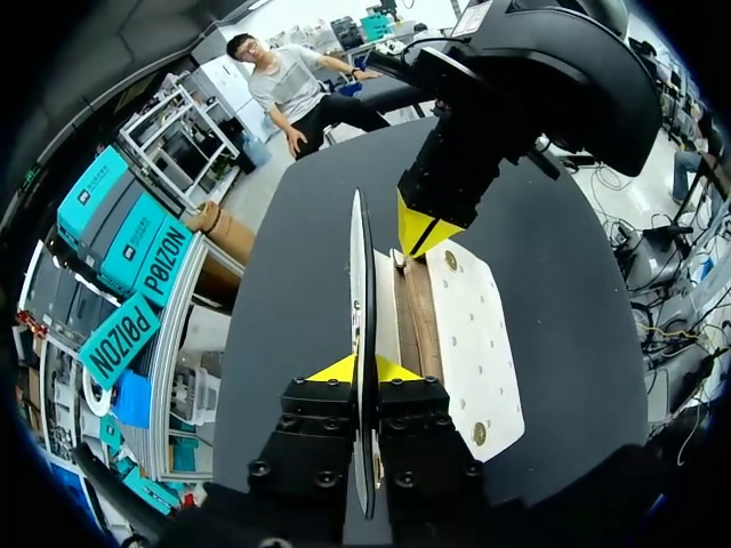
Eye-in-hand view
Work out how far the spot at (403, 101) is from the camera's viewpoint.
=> about 784 mm
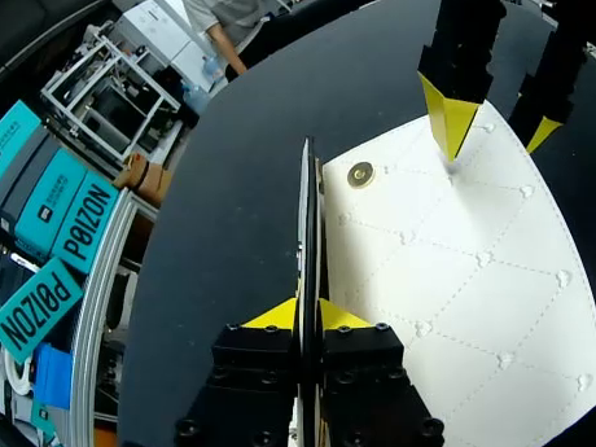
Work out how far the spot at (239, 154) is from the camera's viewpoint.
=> about 387 mm
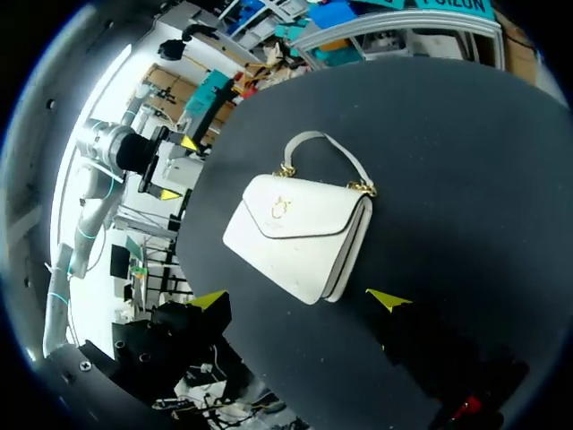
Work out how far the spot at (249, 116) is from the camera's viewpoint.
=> about 535 mm
